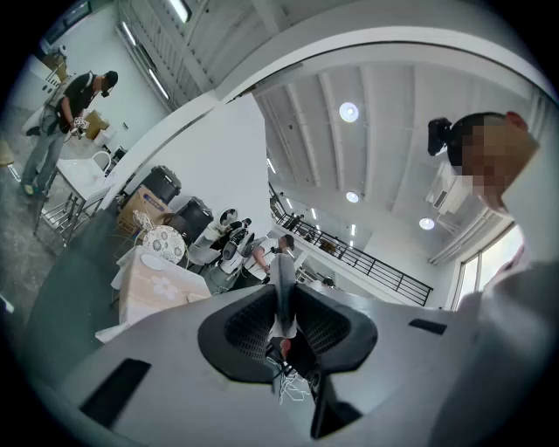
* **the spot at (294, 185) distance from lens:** 853 centimetres
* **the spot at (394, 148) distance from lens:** 331 centimetres
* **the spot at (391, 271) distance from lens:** 419 centimetres
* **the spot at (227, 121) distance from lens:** 242 centimetres
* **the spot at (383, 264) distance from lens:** 444 centimetres
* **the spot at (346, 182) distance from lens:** 613 centimetres
